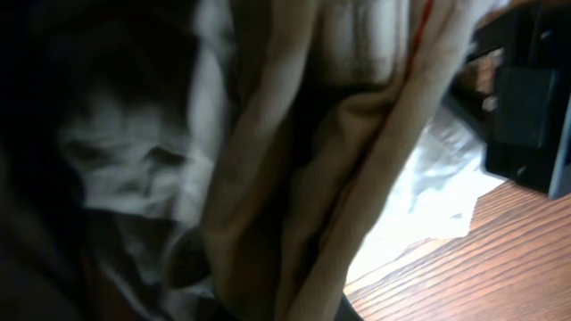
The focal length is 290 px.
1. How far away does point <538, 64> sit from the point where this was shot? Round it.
approximately 9 centimeters
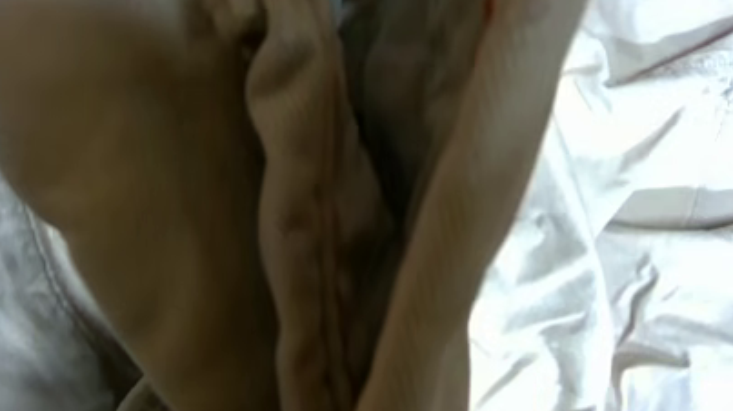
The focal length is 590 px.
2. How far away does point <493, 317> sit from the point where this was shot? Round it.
approximately 32 centimeters
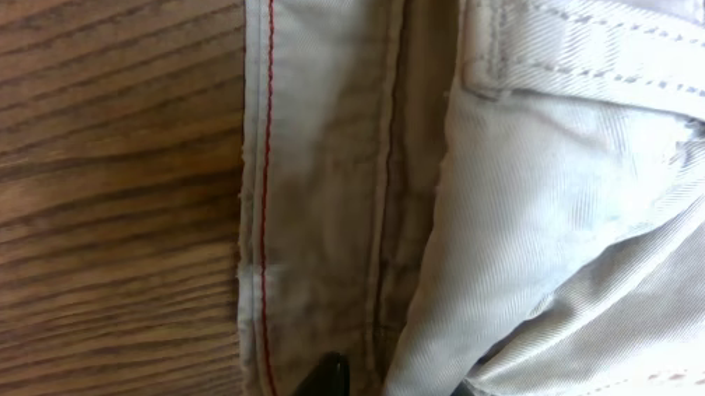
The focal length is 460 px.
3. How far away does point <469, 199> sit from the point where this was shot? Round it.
approximately 8 centimeters
